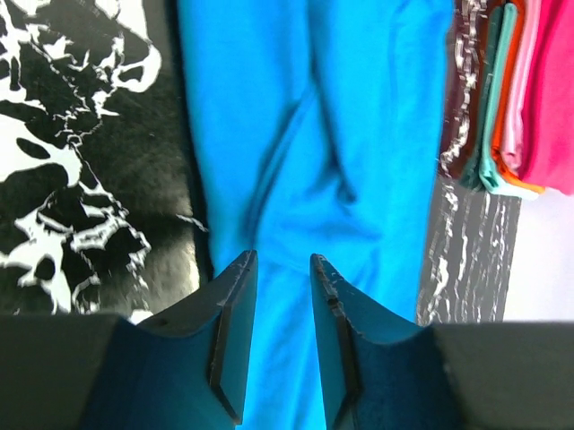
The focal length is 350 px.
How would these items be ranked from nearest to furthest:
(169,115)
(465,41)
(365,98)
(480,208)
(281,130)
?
(169,115) → (281,130) → (365,98) → (465,41) → (480,208)

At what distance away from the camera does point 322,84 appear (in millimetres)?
178

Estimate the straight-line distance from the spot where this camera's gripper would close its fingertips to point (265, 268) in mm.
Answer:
38

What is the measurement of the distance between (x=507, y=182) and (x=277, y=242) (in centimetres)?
33.0

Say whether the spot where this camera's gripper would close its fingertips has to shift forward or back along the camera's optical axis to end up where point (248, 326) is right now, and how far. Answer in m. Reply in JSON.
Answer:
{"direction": "back", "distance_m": 0.031}

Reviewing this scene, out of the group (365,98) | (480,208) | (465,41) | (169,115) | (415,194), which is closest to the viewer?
(169,115)

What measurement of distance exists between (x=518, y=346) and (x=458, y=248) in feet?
1.292

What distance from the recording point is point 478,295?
0.461 meters

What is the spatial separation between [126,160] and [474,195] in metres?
0.381

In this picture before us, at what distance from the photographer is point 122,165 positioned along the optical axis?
139 mm

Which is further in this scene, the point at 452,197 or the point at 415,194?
the point at 452,197

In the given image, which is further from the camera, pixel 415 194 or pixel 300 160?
pixel 415 194

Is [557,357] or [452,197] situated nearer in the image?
[557,357]

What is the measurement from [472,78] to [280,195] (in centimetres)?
28.3

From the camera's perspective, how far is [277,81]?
167 millimetres

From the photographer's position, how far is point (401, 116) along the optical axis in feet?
0.802

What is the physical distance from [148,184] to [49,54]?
0.056m

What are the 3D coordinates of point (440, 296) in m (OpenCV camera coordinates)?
(0.164, 0.084, 0.375)

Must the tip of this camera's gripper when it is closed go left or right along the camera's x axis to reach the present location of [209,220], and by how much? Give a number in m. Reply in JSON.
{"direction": "left", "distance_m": 0.035}

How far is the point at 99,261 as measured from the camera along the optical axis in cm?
13.8

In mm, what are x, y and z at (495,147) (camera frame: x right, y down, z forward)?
(225, -77, 377)

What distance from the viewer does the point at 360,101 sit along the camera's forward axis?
0.634 feet

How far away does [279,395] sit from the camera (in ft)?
0.650

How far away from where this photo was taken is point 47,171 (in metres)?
0.122

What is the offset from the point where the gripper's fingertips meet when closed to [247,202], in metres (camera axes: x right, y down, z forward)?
(-0.018, -0.027, 0.022)

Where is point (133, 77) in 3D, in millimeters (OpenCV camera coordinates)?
(-61, -55, 136)

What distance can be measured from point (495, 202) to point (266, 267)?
15.29 inches
